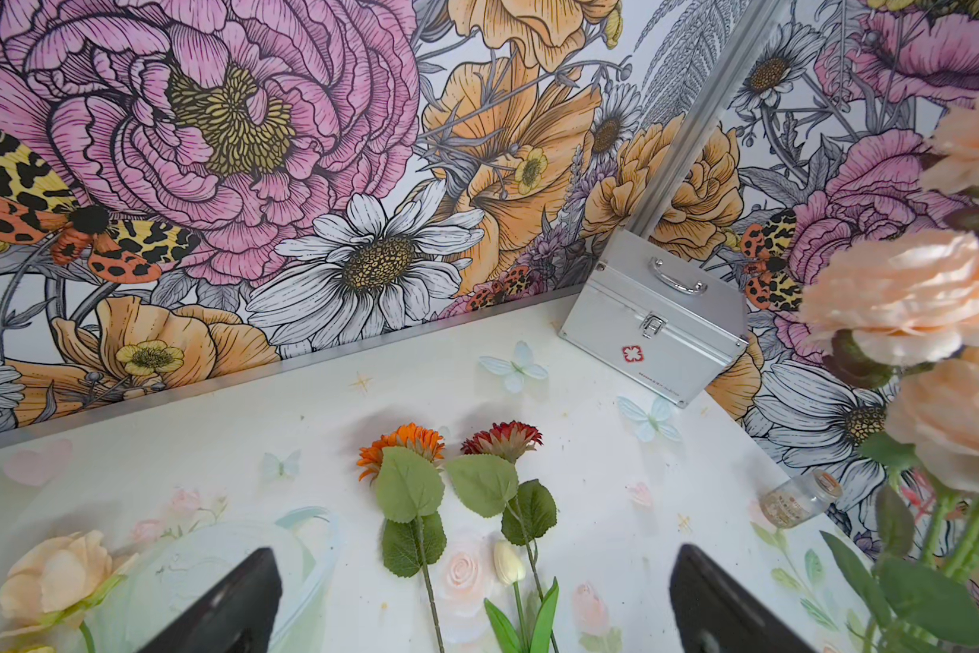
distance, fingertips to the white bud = 382mm
